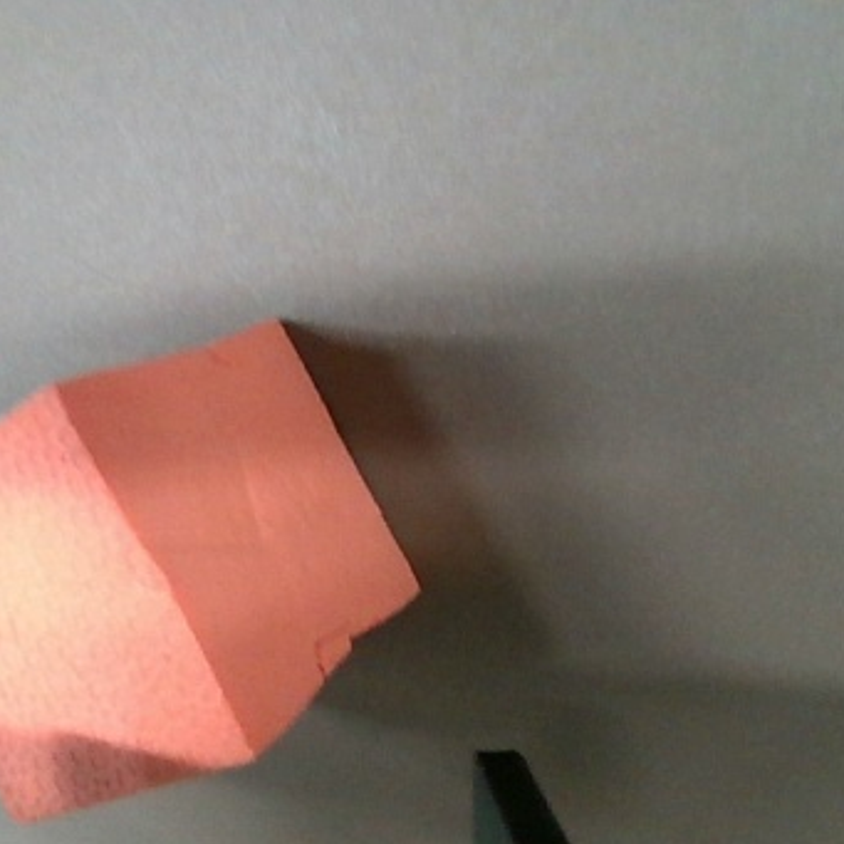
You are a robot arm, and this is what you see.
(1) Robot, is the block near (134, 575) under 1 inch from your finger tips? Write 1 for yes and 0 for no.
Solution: 0
